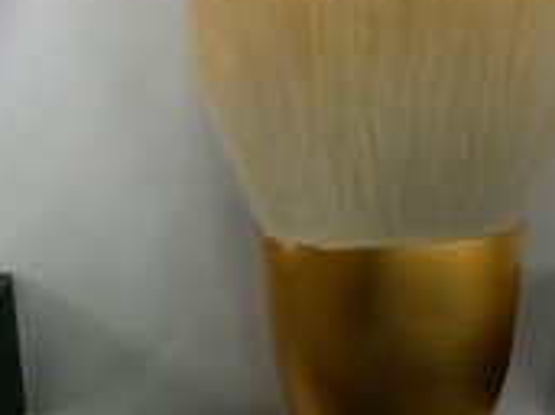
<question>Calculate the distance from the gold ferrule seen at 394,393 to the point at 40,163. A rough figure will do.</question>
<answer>2 inches</answer>
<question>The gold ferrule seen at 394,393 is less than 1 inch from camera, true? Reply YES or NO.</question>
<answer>NO</answer>
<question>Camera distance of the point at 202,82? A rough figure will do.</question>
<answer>3 inches</answer>
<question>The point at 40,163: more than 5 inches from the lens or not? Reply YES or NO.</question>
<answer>NO</answer>
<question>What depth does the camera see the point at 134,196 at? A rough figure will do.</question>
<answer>4 inches</answer>
